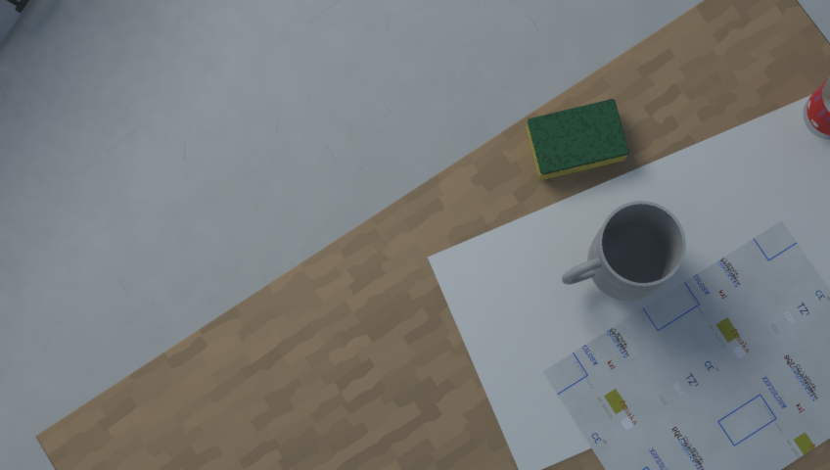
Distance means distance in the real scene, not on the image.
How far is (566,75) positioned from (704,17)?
0.69 m

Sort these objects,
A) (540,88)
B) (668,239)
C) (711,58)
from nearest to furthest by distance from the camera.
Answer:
(668,239) → (711,58) → (540,88)

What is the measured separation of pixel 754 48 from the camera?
1319 mm

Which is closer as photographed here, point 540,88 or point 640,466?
point 640,466

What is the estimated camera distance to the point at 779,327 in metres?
1.26

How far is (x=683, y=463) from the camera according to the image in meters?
1.24

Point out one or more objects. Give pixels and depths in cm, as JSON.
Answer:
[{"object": "mug", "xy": [632, 252], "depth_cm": 127.8}]

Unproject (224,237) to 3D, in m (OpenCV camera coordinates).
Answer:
(-0.309, 0.004, 1.987)

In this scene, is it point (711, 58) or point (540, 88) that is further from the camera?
point (540, 88)

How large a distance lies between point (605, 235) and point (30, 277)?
1.08m

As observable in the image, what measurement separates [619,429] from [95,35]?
1.22 meters

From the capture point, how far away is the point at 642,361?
1.26m

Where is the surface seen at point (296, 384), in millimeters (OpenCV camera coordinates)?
(-124, 155, 1273)

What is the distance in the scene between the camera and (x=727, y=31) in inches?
52.10

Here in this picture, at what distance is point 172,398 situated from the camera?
1.27 m

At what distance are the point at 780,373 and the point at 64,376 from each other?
1172mm

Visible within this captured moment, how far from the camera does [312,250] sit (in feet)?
6.49

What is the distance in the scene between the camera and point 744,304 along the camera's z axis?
126.8 cm
